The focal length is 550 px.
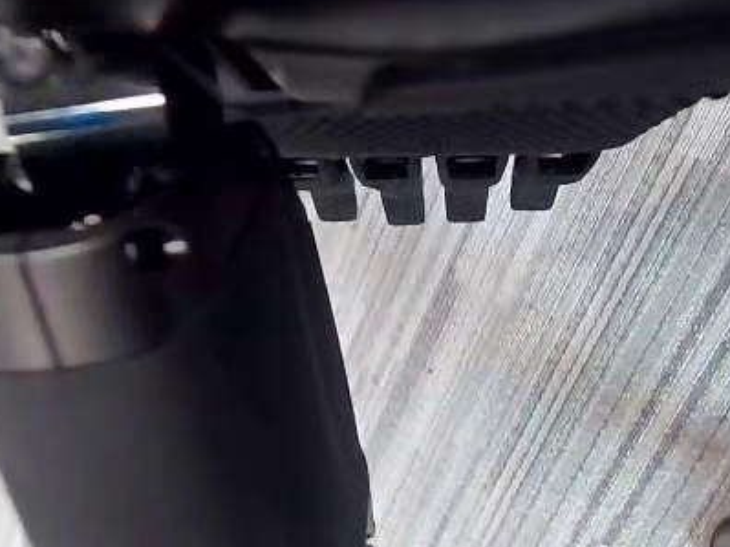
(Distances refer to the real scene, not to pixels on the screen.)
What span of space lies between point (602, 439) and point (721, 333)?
153 mm

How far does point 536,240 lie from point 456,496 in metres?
0.307

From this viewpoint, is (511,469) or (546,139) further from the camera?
(511,469)

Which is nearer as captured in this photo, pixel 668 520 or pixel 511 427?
pixel 668 520

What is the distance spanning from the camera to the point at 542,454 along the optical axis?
56.7 centimetres

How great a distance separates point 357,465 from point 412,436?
615 millimetres

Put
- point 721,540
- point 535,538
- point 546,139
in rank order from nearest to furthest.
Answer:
point 546,139 → point 721,540 → point 535,538

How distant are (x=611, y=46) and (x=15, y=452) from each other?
59 mm

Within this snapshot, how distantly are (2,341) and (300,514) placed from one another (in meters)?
0.030

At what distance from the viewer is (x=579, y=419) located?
1.799 feet

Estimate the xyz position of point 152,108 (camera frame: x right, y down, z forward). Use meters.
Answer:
(-0.017, -0.013, 0.046)

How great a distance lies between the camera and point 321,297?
7.6cm

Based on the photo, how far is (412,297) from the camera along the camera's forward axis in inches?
26.53

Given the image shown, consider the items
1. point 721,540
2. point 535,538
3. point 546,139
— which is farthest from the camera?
point 535,538

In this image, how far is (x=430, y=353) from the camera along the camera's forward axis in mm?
653

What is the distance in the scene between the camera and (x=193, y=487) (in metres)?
0.048

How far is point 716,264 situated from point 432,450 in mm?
365

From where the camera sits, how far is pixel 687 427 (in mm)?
494

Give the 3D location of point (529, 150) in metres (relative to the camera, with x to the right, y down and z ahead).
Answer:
(0.022, -0.016, 0.070)

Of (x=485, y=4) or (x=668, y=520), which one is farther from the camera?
(x=668, y=520)

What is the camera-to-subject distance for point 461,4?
0.042 metres

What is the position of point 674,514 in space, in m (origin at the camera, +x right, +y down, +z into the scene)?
(0.297, 0.231, 0.495)

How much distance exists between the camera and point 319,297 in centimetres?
7.3
